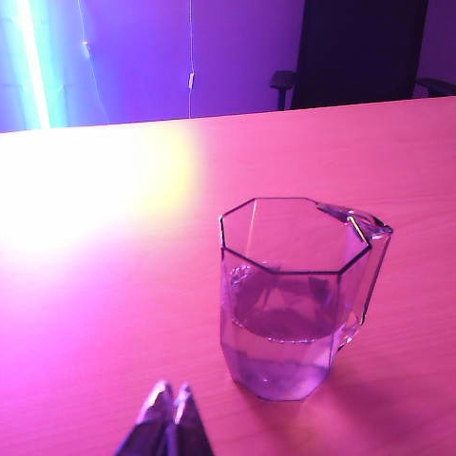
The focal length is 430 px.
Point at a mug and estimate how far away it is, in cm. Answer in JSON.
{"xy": [291, 294], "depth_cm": 20.5}
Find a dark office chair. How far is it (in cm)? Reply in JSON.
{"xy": [361, 47], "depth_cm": 165.5}
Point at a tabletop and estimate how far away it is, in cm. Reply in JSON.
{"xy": [48, 237], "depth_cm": 41.1}
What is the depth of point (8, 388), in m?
0.266
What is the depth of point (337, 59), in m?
1.685
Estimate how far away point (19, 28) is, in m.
1.561
